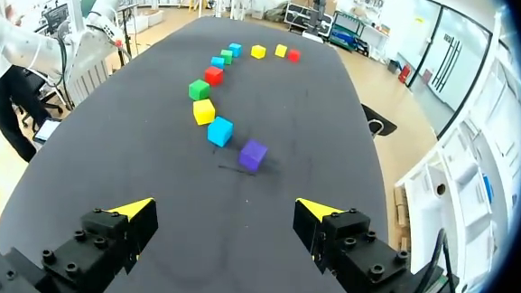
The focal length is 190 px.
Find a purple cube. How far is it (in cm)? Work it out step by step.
Location: (253, 154)
Endpoints: (244, 168), (258, 142)
Span in pixels = √((258 − 244)² + (168 − 142)²) = 30 px
Physical span ≈ 4.5 cm
Depth = focal length × physical span ÷ span in pixels = 190 × 4.5 ÷ 30 = 28.5 cm
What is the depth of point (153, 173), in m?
0.263
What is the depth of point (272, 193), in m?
0.260
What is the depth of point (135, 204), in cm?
9.0
